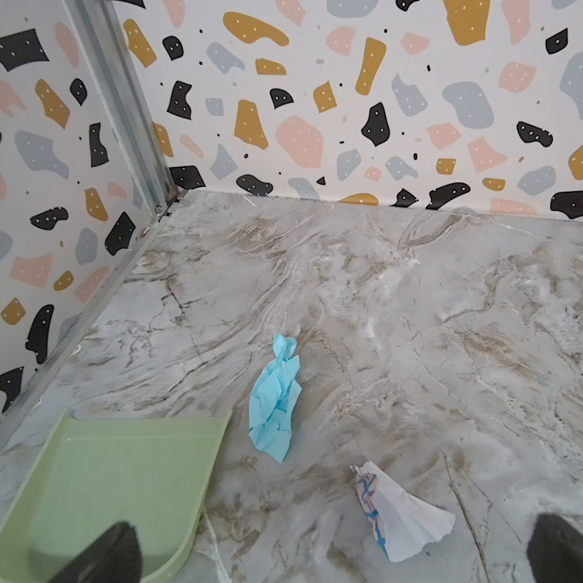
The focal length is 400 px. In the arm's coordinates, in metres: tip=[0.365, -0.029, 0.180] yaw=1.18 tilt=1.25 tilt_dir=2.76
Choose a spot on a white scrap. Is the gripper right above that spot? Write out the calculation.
White scrap: at (401, 516)
Going straight down, the gripper lands: below the image
Error right in the image ~ 0.041 m
Error up in the image ~ 0.064 m
Image right, in the arm's axes = (cos(yaw), sin(yaw)) = (cos(1.18), sin(1.18)) = (0.381, 0.925)
Image up, in the arm's axes = (-sin(yaw), cos(yaw)) = (-0.925, 0.381)
Move = error right * image right + error up * image up = 0.041 * (0.381, 0.925) + 0.064 * (-0.925, 0.381) = (-0.044, 0.062) m
Goal = tip + move = (0.365, -0.029) + (-0.044, 0.062) = (0.321, 0.033) m
Distance to move = sqrt((-0.044)**2 + 0.062**2) = 0.076 m
Lined up (within 0.02 m)? 0.076 >= 0.02, so no
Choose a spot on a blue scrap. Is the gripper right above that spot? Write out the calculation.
Blue scrap: at (276, 404)
Going straight down, the gripper lands: below the image
Error right in the image ~ -0.044 m
Error up in the image ~ 0.142 m
Image right, in the arm's axes = (cos(yaw), sin(yaw)) = (cos(1.18), sin(1.18)) = (0.381, 0.925)
Image up, in the arm's axes = (-sin(yaw), cos(yaw)) = (-0.925, 0.381)
Move = error right * image right + error up * image up = -0.044 * (0.381, 0.925) + 0.142 * (-0.925, 0.381) = (-0.148, 0.013) m
Goal = tip + move = (0.365, -0.029) + (-0.148, 0.013) = (0.217, -0.016) m
Distance to move = sqrt((-0.148)**2 + 0.013**2) = 0.149 m
Lined up (within 0.02 m)? 0.149 >= 0.02, so no
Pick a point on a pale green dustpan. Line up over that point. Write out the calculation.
Pale green dustpan: at (116, 484)
Going straight down, the gripper lands: below the image
Error right in the image ~ -0.154 m
Error up in the image ~ 0.092 m
Image right, in the arm's axes = (cos(yaw), sin(yaw)) = (cos(1.18), sin(1.18)) = (0.381, 0.925)
Image up, in the arm's axes = (-sin(yaw), cos(yaw)) = (-0.925, 0.381)
Move = error right * image right + error up * image up = -0.154 * (0.381, 0.925) + 0.092 * (-0.925, 0.381) = (-0.144, -0.107) m
Goal = tip + move = (0.365, -0.029) + (-0.144, -0.107) = (0.221, -0.136) m
Distance to move = sqrt((-0.144)**2 + (-0.107)**2) = 0.179 m
Lined up to begin with (within 0.02 m)? 0.179 >= 0.02, so no
